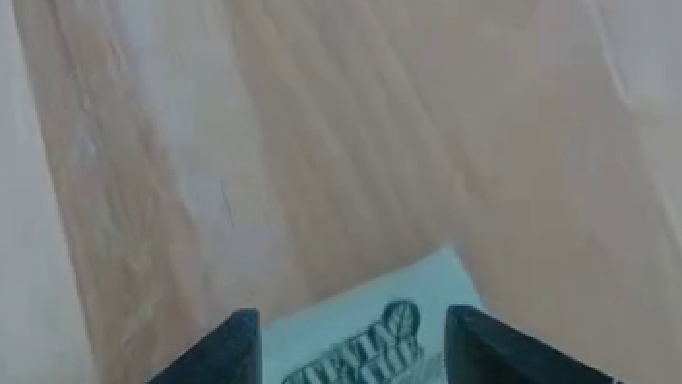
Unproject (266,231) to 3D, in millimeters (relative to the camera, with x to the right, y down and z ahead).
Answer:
(-17, 9, 143)

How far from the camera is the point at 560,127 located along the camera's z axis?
0.17 meters

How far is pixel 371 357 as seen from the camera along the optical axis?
140 mm

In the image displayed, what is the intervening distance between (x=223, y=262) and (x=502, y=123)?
81 millimetres

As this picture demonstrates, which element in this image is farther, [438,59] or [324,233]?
[438,59]

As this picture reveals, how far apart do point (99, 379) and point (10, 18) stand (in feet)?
0.28

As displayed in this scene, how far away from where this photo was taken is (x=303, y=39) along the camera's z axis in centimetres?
15.9

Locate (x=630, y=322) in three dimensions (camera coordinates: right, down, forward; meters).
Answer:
(0.072, 0.033, 0.160)

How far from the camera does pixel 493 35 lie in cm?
17.3

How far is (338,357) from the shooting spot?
0.456 ft

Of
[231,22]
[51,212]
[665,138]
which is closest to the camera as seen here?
[51,212]

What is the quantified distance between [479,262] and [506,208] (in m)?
0.02

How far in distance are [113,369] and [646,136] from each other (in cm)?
14.8

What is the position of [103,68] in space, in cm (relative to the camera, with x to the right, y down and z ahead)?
(-5.6, -2.9, 14.5)

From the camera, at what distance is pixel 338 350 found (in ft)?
0.46

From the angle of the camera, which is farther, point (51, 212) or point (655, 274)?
point (655, 274)

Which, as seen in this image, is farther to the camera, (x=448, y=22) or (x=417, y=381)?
(x=448, y=22)

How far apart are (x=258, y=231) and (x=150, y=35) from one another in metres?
0.05

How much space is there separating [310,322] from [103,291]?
0.05 metres

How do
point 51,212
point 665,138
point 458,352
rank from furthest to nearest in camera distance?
point 665,138 → point 51,212 → point 458,352

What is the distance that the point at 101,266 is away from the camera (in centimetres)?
13.2

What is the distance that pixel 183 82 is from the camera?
149mm

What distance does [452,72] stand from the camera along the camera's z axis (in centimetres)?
16.7
